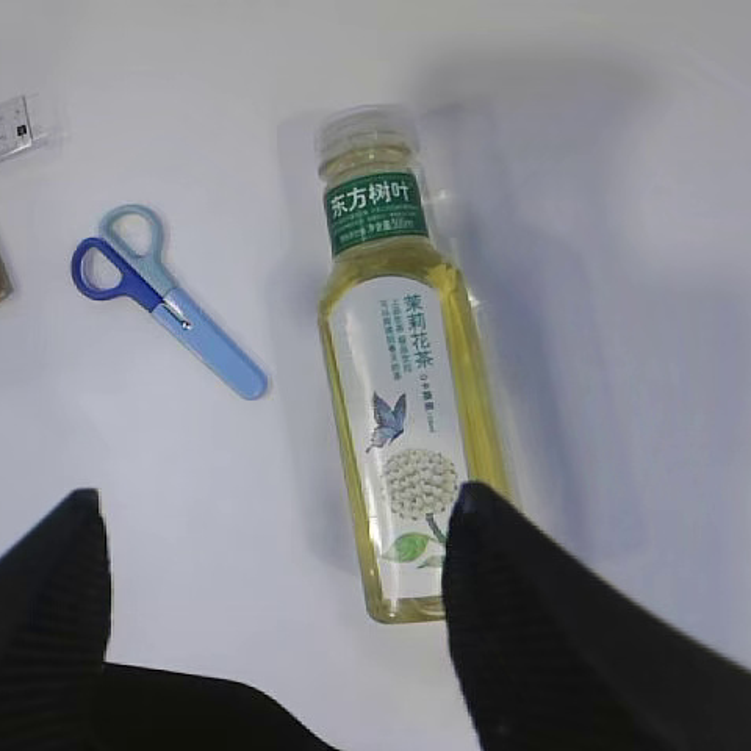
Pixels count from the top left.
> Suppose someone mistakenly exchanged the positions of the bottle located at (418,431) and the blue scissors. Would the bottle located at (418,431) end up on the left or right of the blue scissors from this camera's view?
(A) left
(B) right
(A)
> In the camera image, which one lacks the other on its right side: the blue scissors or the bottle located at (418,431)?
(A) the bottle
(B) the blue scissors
(A)
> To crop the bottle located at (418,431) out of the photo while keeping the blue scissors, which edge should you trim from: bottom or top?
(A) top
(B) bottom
(B)
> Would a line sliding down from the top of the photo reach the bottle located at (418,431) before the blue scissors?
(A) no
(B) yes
(A)
